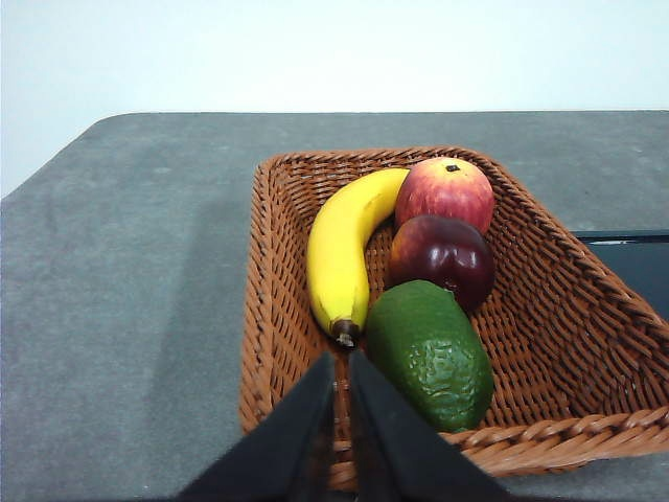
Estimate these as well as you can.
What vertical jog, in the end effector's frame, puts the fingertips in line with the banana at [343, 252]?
Down by 3.4 centimeters.
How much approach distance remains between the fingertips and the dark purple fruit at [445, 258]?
15.2 centimeters.
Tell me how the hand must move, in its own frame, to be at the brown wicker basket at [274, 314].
Left by 3.3 centimeters; down by 3.6 centimeters; forward by 9.5 centimeters.
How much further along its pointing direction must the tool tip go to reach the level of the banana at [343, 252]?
17.5 centimeters.
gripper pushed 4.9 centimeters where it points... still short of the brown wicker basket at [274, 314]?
Yes.
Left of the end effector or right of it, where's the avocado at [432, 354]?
Right.
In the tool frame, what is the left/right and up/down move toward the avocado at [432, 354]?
Right by 3.7 centimeters; down by 4.1 centimeters.
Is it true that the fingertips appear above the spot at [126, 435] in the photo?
Yes.
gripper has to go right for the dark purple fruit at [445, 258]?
Yes.
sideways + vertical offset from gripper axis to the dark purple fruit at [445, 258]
Right by 5.9 centimeters; down by 3.0 centimeters.
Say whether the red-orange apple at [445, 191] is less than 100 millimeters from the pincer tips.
No.
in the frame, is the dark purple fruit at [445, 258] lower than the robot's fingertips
No.
